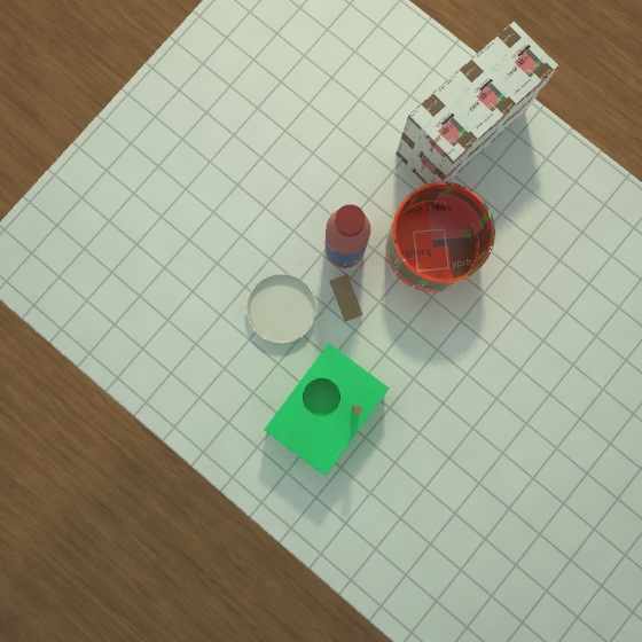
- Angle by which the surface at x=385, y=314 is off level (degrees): 0 deg
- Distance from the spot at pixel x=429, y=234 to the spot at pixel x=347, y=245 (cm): 14.7cm
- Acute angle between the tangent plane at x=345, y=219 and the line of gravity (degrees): 90 deg
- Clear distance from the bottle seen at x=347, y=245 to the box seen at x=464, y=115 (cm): 10.2cm
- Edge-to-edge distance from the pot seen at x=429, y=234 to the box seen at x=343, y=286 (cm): 5.3cm
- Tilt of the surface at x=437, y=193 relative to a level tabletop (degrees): 90 deg
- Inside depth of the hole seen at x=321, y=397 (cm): 3.3cm
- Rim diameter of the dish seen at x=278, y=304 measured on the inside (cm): 8.0cm
